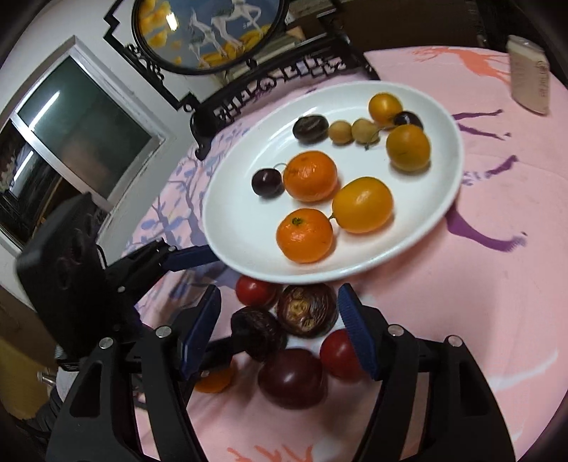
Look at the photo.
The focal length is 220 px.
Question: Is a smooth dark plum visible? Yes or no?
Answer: yes

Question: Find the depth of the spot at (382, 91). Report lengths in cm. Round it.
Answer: 19

